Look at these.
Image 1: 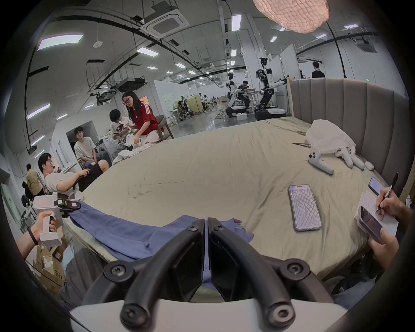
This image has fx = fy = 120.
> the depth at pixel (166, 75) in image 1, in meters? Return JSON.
{"value_m": 6.224}
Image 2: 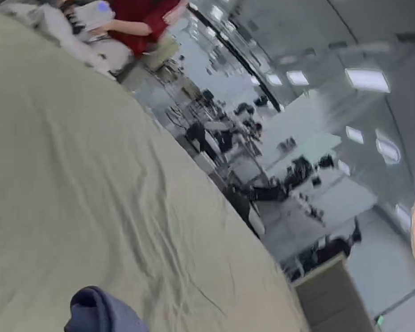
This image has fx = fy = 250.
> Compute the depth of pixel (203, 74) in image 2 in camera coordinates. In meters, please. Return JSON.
{"value_m": 7.213}
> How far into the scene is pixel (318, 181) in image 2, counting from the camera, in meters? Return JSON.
{"value_m": 2.829}
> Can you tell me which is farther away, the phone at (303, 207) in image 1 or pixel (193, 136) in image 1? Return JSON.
{"value": "pixel (193, 136) in image 1"}
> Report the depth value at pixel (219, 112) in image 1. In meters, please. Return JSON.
{"value_m": 5.511}
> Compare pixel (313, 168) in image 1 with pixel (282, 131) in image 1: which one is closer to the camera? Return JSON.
{"value": "pixel (313, 168) in image 1"}
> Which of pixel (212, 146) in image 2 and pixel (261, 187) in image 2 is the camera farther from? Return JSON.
{"value": "pixel (212, 146) in image 2"}
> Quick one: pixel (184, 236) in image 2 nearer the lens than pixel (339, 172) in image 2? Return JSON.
{"value": true}
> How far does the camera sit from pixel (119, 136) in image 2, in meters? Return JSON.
{"value_m": 0.595}
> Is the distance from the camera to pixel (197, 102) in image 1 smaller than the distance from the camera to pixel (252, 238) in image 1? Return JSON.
{"value": false}
